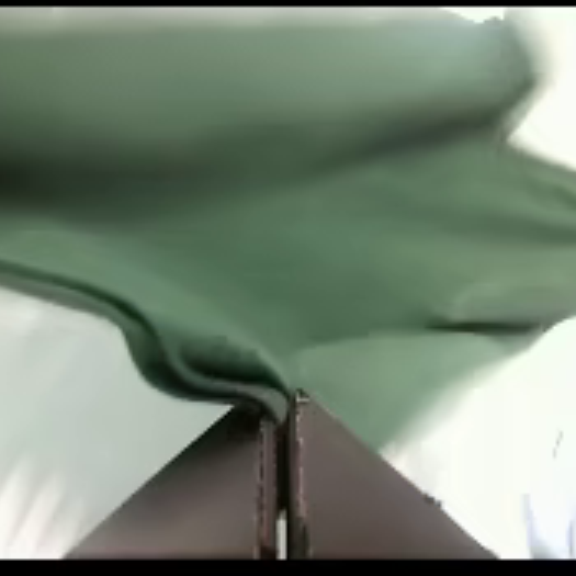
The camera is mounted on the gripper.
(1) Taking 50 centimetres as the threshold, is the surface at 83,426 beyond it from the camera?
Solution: nope
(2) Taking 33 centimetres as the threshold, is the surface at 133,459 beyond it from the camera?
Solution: yep
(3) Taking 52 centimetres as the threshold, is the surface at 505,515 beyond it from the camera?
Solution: yep
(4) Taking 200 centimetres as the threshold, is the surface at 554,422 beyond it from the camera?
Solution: nope
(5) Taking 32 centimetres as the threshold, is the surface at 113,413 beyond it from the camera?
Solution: yep
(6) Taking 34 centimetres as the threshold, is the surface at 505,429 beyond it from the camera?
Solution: yep
